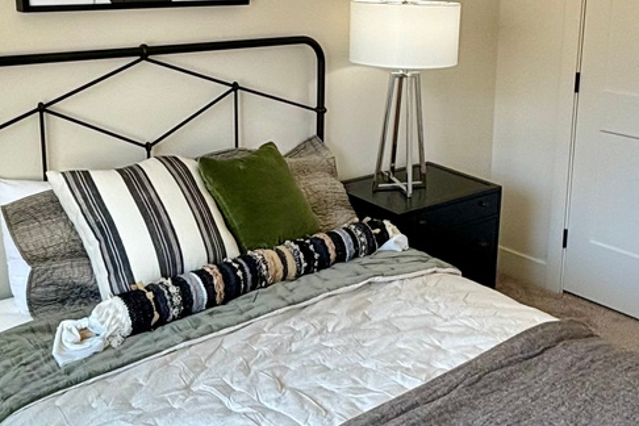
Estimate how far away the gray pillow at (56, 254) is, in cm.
243.8
